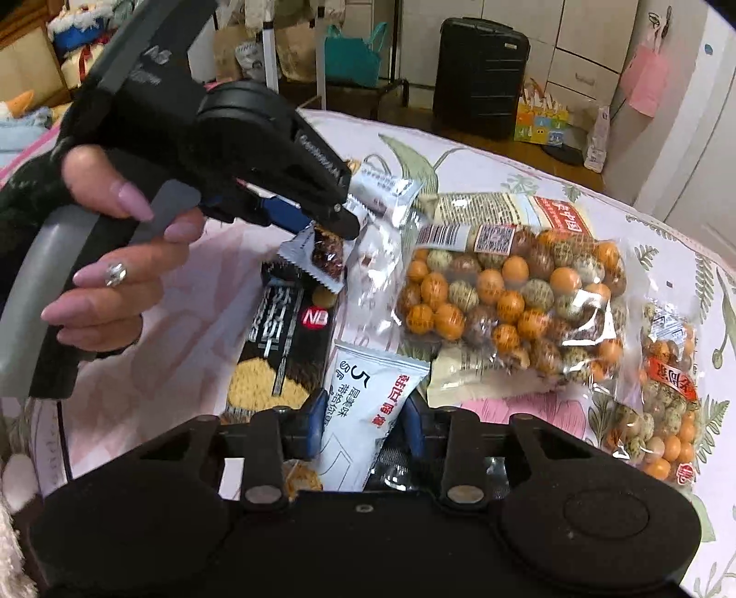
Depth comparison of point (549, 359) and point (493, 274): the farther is point (493, 274).
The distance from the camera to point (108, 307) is 101 mm.
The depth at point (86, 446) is 166 mm.
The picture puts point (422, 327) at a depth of 199 mm.
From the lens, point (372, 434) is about 129 mm away.
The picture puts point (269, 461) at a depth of 69 mm.
